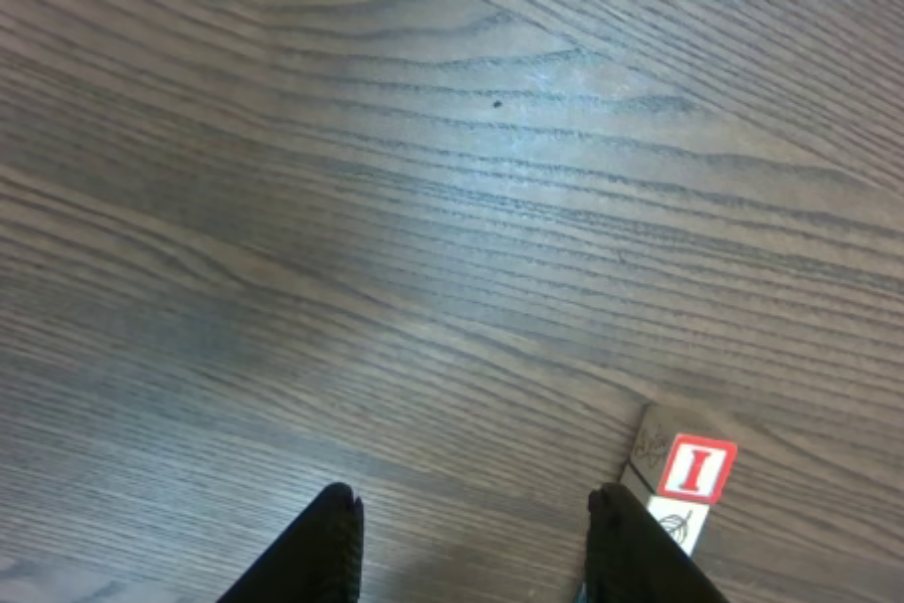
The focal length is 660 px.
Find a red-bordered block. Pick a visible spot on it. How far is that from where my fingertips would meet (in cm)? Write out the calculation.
Where the fingertips would meet: at (460, 520), depth ≈ 9.5 cm
Red-bordered block: at (698, 467), depth ≈ 27.9 cm
Forward = object depth - fingertip depth = 27.9 - 9.5 = 18.4 cm
Right of the fingertips ≈ 10.0 cm
Down from the fingertips ≈ 4.3 cm
Distance = sqrt(forward^2 + right^2 + down^2) = sqrt(18.4^2 + 10.0^2 + 4.3^2) = 21.4 cm
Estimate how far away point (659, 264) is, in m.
0.285
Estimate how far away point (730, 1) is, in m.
0.262
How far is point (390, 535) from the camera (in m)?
0.299
